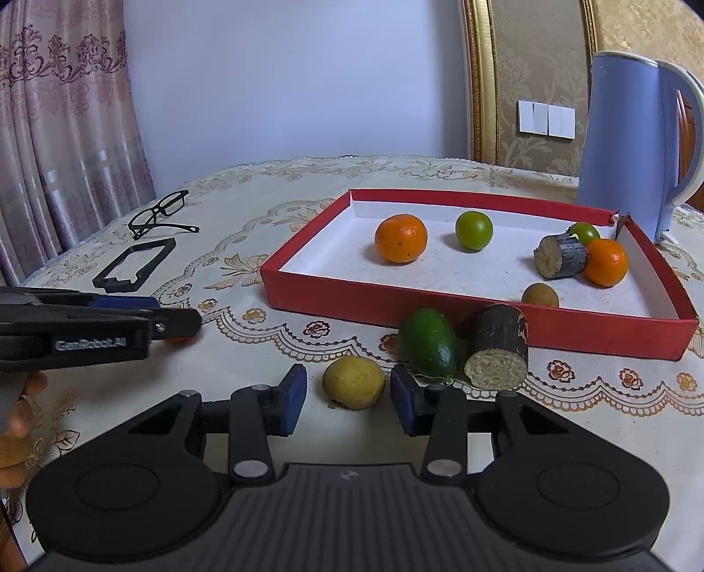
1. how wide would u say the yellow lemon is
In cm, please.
Around 2.9 centimetres
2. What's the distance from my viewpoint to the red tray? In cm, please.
Around 20.8 centimetres
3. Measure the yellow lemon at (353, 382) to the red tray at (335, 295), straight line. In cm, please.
Around 7.2 centimetres
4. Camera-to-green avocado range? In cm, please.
Around 16.4 centimetres
